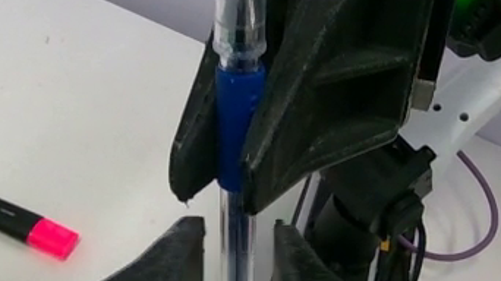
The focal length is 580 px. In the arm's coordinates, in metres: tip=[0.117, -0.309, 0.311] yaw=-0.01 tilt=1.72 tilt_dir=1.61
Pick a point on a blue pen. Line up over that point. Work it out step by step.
Blue pen: pixel (239, 44)
Where the gripper would land: (234, 234)
Offset right in the image: about -0.014 m
Offset up in the image: about 0.004 m
Image right, in the arm's axes = (cos(yaw), sin(yaw)) = (cos(-0.01), sin(-0.01)) = (1.000, -0.010)
Image up, in the arm's axes = (-sin(yaw), cos(yaw)) = (0.010, 1.000)
Move = offset right * image right + offset up * image up = -0.014 * (1.000, -0.010) + 0.004 * (0.010, 1.000) = (-0.014, 0.004) m
Goal = tip + move = (0.117, -0.309) + (-0.014, 0.004) = (0.103, -0.305) m
Distance to move = sqrt((-0.014)^2 + 0.004^2) = 0.015 m
Lined up before moving (within 0.02 m)? 0.015 < 0.02, so yes
